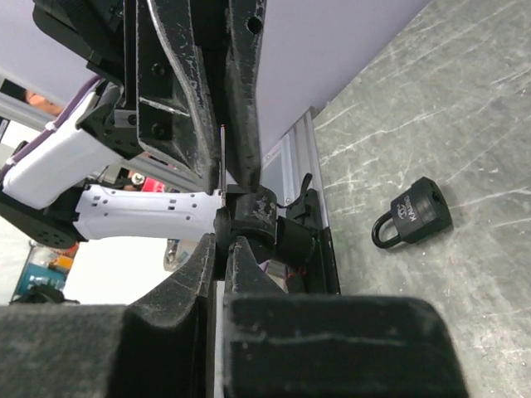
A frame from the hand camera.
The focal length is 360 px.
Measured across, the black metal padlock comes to 5.1 centimetres.
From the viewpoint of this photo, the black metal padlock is 36.1 centimetres away.
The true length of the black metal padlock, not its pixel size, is 9.0 centimetres.
